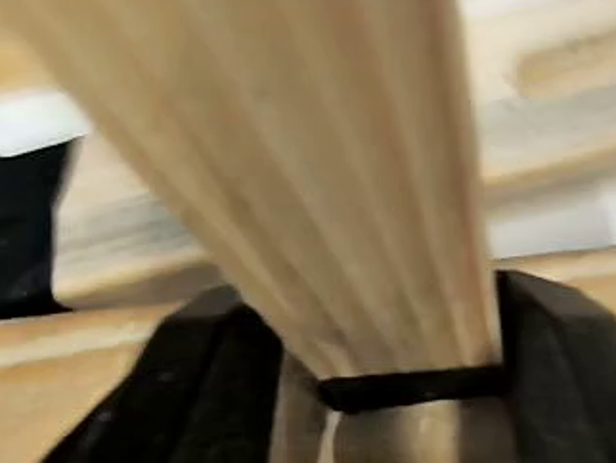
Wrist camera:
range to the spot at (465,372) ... 8.9 cm
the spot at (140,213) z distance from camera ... 12.4 cm
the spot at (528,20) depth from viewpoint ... 12.6 cm
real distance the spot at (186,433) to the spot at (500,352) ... 4.7 cm
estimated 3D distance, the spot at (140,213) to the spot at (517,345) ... 7.9 cm
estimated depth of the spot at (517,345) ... 7.9 cm
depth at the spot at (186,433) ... 6.4 cm
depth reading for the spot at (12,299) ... 12.4 cm
